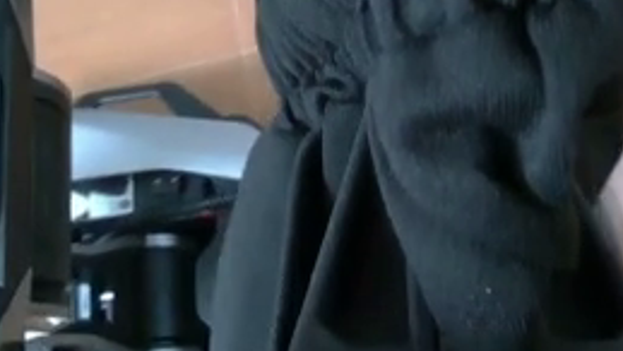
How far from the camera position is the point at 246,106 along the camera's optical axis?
1347mm

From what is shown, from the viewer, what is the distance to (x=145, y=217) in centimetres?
110.2

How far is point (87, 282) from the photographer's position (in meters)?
1.09

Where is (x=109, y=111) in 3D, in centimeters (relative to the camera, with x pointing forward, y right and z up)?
(112.9, -28.3, 9.2)

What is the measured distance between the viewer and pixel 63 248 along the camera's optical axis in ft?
1.83

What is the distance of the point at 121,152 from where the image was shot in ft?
3.57

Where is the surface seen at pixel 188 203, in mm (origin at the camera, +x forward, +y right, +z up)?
(1094, -166, -36)

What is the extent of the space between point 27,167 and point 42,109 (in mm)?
76

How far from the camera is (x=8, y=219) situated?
0.45 metres

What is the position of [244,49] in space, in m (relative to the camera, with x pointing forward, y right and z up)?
(1.368, -0.115, 0.223)

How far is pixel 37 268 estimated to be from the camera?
1.658ft

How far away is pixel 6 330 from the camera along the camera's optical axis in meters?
0.44

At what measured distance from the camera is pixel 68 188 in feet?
1.88
